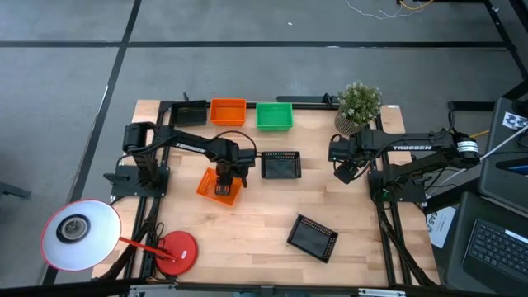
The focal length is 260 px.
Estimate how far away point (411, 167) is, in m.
0.844
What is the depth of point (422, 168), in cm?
79.9
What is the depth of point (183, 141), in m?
0.724
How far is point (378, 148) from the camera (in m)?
0.706
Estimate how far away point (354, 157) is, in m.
0.756
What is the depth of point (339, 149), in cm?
79.1
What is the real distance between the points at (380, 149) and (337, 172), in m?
0.211
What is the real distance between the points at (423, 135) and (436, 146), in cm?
4.1
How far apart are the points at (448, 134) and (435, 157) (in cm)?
12.2
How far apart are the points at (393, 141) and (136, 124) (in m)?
0.696
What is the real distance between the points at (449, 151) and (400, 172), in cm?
22.5
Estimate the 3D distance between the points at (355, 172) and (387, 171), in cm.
12.7
